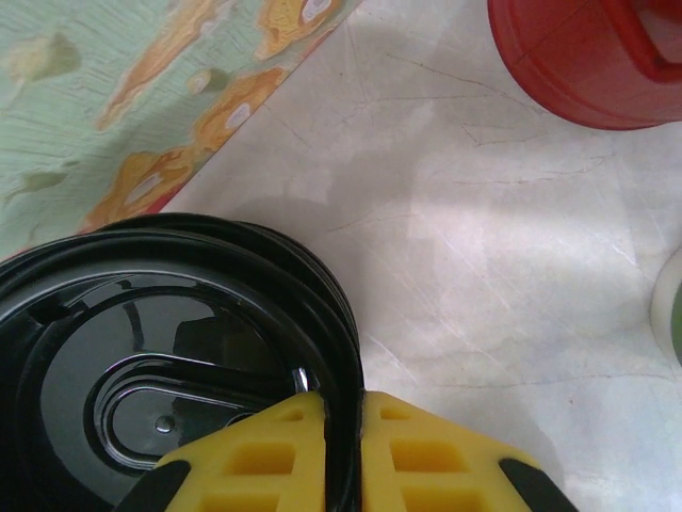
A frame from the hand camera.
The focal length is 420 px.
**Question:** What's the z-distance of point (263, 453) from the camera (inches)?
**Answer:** About 2.8 inches from the camera.

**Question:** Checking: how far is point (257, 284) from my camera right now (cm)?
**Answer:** Estimated at 8.1 centimetres.

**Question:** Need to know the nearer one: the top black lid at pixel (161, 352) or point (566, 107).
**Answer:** Should be the top black lid at pixel (161, 352).

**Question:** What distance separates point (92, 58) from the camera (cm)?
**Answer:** Somewhere near 7.2 centimetres.

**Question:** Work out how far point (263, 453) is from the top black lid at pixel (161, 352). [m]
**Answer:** The distance is about 0.046 metres.

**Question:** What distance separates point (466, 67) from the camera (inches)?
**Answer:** It's roughly 5.5 inches from the lens.

